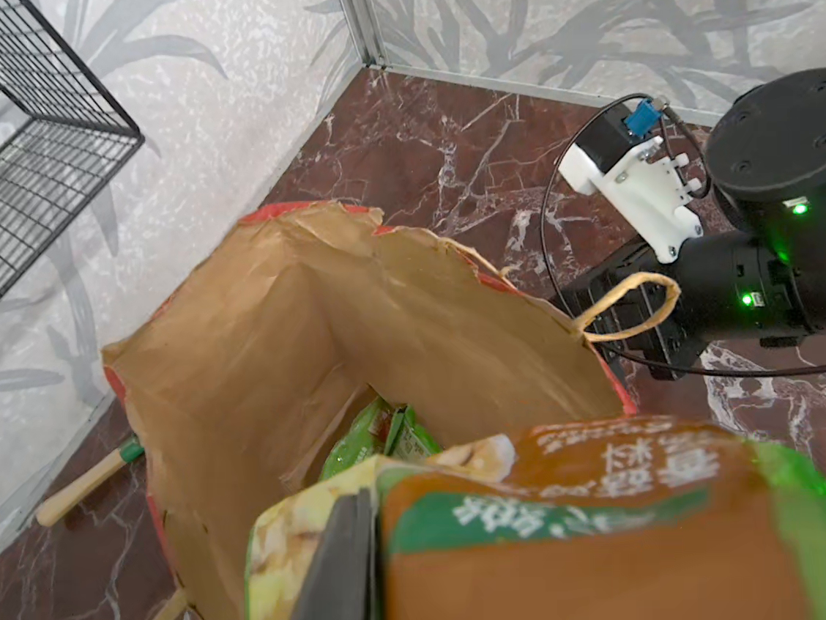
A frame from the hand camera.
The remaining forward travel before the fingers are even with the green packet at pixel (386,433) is 9.4 inches.
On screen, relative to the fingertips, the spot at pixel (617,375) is higher.
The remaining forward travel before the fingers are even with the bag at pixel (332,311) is 9.1 inches.
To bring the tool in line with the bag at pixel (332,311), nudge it left.
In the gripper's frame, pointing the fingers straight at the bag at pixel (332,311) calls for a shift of 1.2 inches to the left and 4.5 inches down.
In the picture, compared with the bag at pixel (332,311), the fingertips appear lower.
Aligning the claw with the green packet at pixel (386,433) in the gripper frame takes 0.4 inches to the right and 9.3 inches down.
